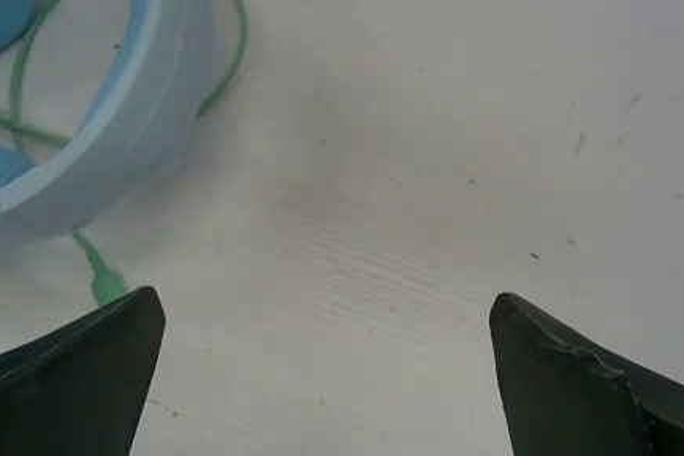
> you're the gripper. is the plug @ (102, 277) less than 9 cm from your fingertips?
No
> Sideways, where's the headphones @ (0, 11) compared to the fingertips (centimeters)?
Left: 17.3 cm
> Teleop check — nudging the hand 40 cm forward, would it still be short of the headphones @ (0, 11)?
No
